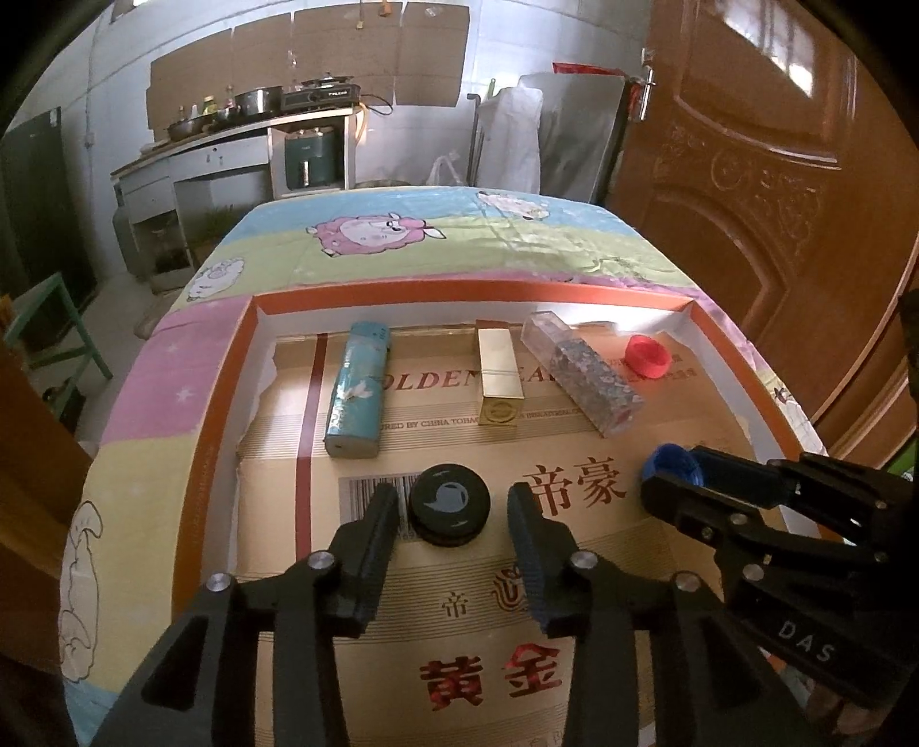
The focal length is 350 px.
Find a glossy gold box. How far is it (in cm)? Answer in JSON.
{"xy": [502, 390], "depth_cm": 14.8}
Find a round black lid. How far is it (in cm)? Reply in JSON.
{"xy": [448, 501], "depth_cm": 11.8}
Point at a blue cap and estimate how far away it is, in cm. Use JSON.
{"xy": [671, 460], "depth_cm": 13.9}
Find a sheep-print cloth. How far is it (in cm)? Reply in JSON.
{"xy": [397, 231], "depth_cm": 30.7}
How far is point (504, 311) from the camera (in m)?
0.201
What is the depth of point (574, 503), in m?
0.135
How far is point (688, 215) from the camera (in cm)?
58.0
